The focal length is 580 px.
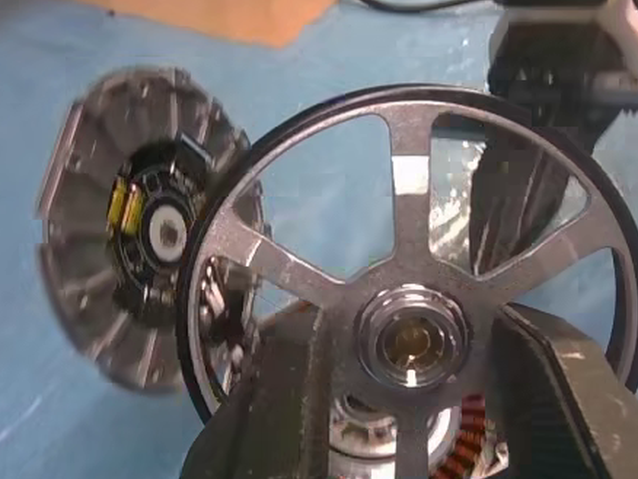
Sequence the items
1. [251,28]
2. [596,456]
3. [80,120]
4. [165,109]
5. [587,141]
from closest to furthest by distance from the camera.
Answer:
1. [596,456]
2. [80,120]
3. [165,109]
4. [587,141]
5. [251,28]

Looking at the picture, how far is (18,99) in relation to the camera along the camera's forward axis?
37.4 cm

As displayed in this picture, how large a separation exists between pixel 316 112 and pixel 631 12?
175mm

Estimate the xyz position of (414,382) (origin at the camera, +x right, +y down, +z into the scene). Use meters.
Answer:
(0.016, 0.024, 0.094)

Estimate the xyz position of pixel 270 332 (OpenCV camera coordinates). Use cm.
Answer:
(-0.7, 1.3, 7.9)

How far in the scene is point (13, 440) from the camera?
20.2 centimetres

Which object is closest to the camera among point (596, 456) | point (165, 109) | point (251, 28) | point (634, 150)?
point (596, 456)

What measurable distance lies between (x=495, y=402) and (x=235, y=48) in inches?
15.69

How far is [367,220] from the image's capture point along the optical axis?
29.8cm

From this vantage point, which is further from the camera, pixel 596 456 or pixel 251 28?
pixel 251 28

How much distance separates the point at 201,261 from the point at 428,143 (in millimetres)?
43

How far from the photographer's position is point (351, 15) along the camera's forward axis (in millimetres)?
498

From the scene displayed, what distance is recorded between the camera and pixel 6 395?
21.5cm

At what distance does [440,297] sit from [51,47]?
42.8 centimetres

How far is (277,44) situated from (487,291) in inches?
15.52

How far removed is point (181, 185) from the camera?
0.174 metres

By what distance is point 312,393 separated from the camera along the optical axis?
0.225ft

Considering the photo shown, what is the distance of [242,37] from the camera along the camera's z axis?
458 millimetres

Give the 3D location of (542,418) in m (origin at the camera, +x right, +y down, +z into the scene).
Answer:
(0.028, 0.023, 0.069)

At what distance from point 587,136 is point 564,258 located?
14.0 centimetres

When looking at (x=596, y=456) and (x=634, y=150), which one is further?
(x=634, y=150)

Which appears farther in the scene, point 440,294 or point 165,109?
point 165,109

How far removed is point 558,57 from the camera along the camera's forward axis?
0.692ft
